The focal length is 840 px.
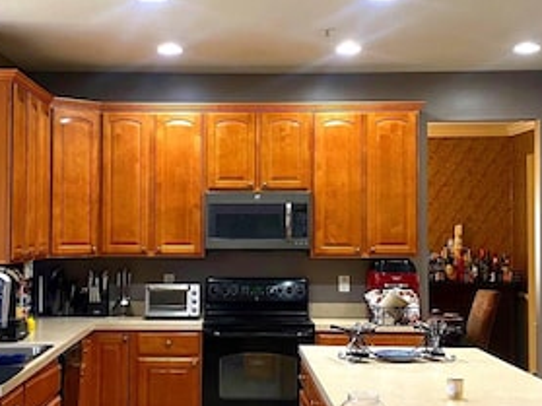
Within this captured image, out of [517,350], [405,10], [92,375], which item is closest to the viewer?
[405,10]

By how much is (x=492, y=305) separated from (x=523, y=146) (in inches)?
80.0

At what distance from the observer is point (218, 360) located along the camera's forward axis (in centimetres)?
553

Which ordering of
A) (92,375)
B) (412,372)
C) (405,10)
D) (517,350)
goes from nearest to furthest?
(412,372) < (405,10) < (92,375) < (517,350)

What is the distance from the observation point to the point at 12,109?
4542 mm

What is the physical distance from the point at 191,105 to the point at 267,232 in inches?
41.0

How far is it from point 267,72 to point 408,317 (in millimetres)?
2140

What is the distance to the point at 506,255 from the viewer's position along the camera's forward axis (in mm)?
8460

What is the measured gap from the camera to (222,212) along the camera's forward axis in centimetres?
590

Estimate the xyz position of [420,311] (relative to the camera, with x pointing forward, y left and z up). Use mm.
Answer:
(6102, -1064, -780)

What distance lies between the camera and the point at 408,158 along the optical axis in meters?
5.96

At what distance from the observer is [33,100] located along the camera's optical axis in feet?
16.6

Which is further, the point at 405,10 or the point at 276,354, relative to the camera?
the point at 276,354

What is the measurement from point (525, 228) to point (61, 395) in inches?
204

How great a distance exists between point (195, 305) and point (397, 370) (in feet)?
8.01

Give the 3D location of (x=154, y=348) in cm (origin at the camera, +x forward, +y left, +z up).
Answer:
(555, 78, -97)

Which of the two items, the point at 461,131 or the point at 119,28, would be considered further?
the point at 461,131

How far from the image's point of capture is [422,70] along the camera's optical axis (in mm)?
6196

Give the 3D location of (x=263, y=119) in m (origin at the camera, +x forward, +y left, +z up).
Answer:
(5.95, 0.06, 0.59)

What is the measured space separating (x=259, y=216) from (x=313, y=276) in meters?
0.70

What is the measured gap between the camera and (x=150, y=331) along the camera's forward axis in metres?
5.55

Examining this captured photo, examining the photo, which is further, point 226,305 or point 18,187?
point 226,305

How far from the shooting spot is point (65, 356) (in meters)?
4.91
